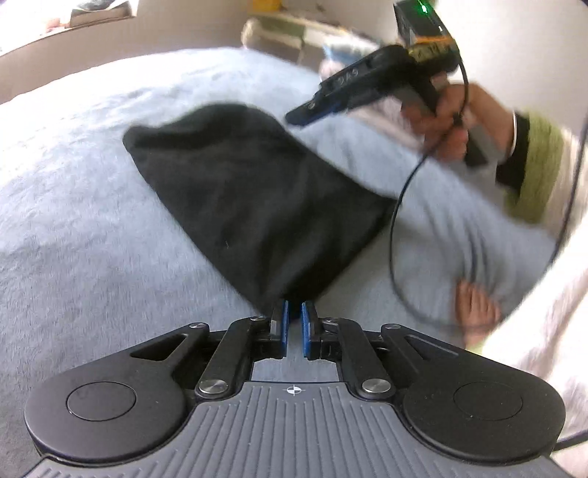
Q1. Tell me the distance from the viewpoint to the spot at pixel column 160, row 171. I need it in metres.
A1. 0.246

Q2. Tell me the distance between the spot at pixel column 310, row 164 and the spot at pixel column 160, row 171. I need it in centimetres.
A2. 17.0

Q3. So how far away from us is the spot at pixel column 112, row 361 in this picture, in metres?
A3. 0.060

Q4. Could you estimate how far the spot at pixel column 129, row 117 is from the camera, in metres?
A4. 0.320

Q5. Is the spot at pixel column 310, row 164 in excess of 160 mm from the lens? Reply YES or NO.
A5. YES

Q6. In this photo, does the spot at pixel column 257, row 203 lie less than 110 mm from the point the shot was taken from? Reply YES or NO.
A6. NO

